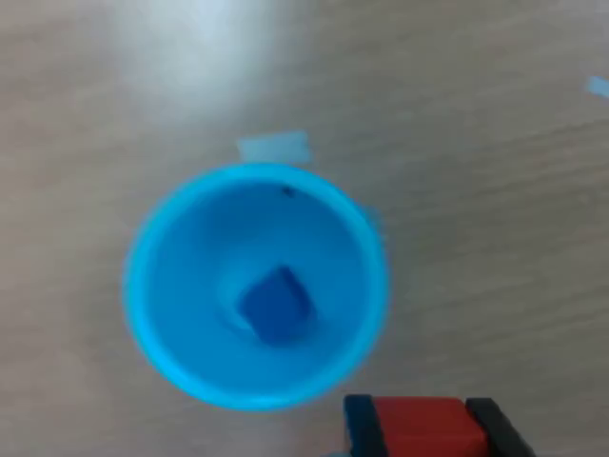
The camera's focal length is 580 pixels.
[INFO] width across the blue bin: 10.0 cm
